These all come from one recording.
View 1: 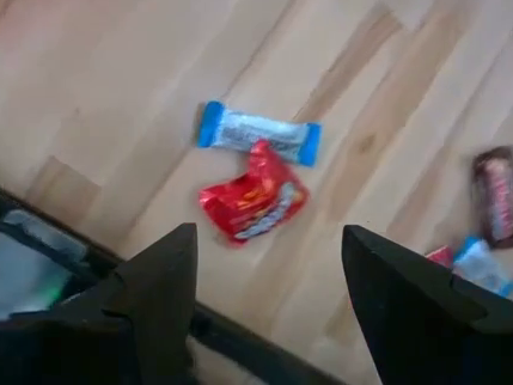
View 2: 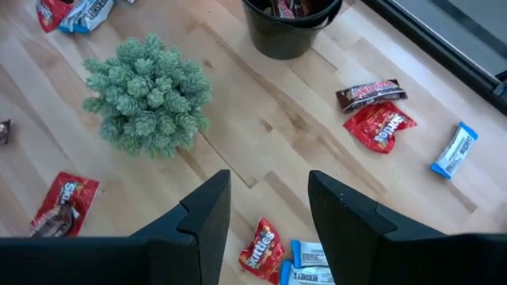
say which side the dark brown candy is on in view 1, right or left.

Right

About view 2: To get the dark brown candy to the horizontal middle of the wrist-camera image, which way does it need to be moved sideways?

Left

